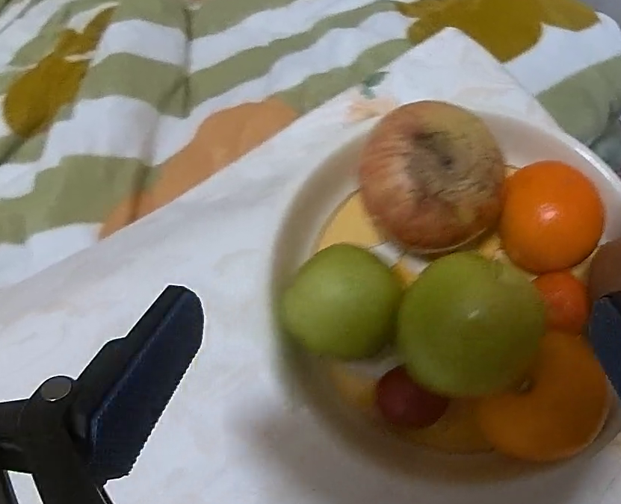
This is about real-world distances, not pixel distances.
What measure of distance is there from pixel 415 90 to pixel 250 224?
0.445ft

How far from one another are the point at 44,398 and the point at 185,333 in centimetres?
4.2

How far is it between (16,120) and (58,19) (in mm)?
207

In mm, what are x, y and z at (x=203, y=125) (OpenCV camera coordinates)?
(-121, -134, 487)

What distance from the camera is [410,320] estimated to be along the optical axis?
160mm

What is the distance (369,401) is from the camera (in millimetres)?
209

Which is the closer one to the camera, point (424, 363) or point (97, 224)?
point (424, 363)

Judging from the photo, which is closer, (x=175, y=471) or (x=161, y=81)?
(x=175, y=471)

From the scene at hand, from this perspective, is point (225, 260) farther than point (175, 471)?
Yes

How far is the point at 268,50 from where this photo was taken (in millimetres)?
546

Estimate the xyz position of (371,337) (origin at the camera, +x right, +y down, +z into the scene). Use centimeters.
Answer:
(2.4, 3.5, 18.4)

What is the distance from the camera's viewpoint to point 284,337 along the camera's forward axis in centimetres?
20.3

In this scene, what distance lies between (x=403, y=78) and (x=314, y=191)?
0.113 m

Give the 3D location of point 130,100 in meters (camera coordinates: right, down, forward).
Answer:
(-0.206, -0.156, 0.465)

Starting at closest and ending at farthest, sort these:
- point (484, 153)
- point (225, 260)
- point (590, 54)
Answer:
point (484, 153), point (225, 260), point (590, 54)

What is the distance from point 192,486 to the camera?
20.8cm

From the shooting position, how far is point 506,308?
0.472 feet

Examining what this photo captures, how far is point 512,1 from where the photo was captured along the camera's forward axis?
1.359 feet

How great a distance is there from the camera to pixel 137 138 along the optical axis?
467mm

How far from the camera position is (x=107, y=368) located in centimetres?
8.4

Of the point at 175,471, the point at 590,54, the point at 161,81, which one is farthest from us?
the point at 161,81

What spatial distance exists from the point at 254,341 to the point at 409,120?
0.436ft

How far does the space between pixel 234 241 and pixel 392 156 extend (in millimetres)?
108
